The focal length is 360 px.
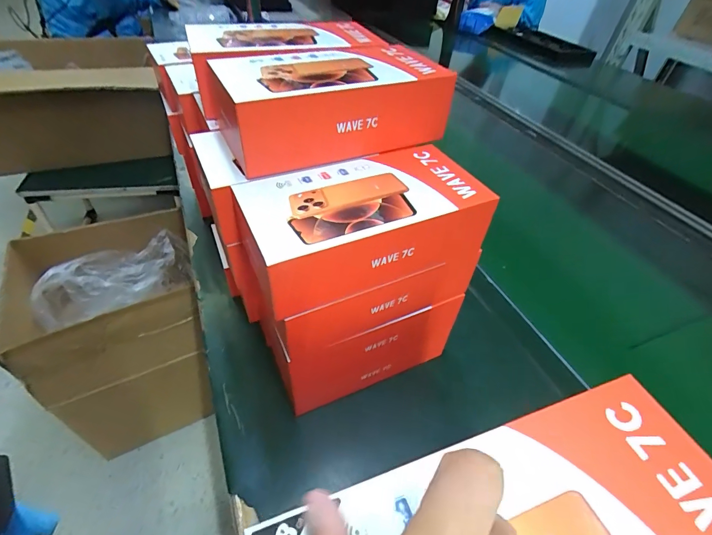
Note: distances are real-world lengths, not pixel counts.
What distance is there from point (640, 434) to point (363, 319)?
190mm

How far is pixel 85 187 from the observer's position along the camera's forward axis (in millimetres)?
1318

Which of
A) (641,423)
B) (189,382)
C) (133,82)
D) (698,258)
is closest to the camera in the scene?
(641,423)

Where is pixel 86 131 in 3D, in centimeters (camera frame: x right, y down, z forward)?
(-96.8, -48.8, 130.7)

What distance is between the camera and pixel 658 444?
150 mm

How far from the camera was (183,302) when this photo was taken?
2.605ft

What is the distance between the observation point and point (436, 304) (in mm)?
341

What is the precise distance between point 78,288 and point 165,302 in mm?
266

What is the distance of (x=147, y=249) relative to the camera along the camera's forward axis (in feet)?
3.329

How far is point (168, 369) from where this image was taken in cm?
93.8

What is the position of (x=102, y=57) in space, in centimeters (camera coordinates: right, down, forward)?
(-106.2, -87.8, 152.4)

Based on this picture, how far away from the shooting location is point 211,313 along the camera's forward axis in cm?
48.1

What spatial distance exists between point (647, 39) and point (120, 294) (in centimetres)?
260.0

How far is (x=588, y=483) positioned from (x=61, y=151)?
1.740 meters

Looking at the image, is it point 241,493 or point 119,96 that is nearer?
point 241,493

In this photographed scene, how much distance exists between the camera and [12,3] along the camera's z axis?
1.630 m

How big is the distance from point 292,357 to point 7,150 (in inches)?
65.01

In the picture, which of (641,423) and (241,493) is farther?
(241,493)

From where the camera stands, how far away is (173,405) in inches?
38.61

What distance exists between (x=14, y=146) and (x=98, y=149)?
0.286 meters

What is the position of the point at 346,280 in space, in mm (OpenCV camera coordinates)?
(-7, 9, 254)

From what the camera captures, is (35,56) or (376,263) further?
(35,56)

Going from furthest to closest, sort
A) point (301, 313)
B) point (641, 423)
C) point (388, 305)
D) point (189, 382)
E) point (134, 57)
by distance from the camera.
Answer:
point (134, 57) > point (189, 382) > point (388, 305) > point (301, 313) > point (641, 423)
